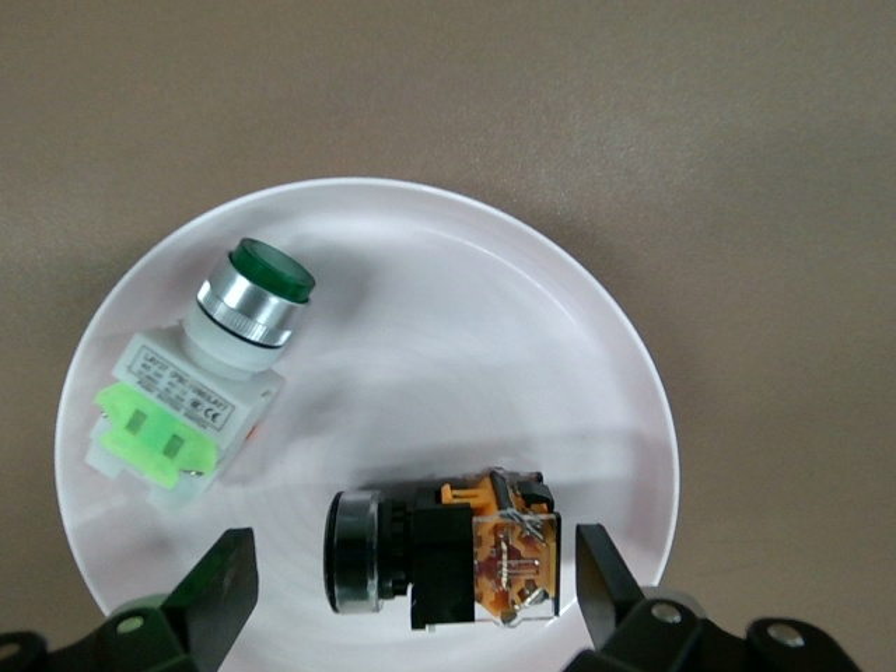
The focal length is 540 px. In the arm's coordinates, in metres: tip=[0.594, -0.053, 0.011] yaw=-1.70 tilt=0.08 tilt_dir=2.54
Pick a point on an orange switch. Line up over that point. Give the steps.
Orange switch: at (444, 549)
Going straight down, the gripper lands at: (415, 535)
Gap right in the image ≈ 0.010 m
Gap up in the image ≈ 0.002 m
Image right, in the arm's axes = (cos(yaw), sin(yaw)) = (cos(-1.70), sin(-1.70)) = (-0.129, -0.992)
Image up, in the arm's axes = (-sin(yaw), cos(yaw)) = (0.992, -0.129)
Move = gap right × image right + gap up × image up = 0.010 × (-0.129, -0.992) + 0.002 × (0.992, -0.129) = (0.001, -0.010) m
Target = tip + move = (0.594, -0.053) + (0.001, -0.010) = (0.595, -0.063) m
Length of the move = √(0.001² + (-0.010)²) = 0.010 m
Already lined up (within 0.02 m)? 0.010 < 0.02, so yes
